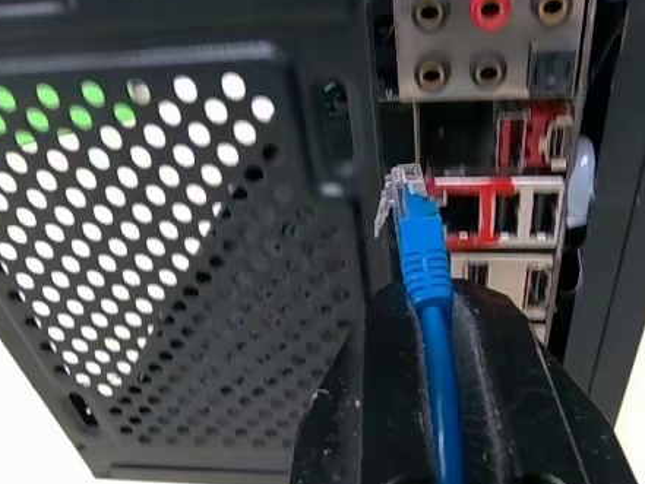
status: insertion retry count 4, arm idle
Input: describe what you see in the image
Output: A dark gripper holds a blue network cable near the rear ports of a black PC case with a perforated vent panel.
Input: Estimate depth: the red-trimmed port @ (468, 209).
Output: 138 mm, roughly.
Input: please estimate depth for the spot at (92, 155)
Output: Around 139 mm.
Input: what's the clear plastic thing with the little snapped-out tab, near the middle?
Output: a network cable plug
Input: Camera-to-spot at (421, 331) range?
Output: Depth: 78 mm.
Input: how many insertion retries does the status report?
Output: 4
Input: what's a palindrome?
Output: It's a word or phrase that reads the same forwards and backwards, like "level".
Input: In this picture, how far from the camera is the spot at (401, 120)?
Output: 125 mm or so.
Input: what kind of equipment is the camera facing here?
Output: back of a desktop computer case
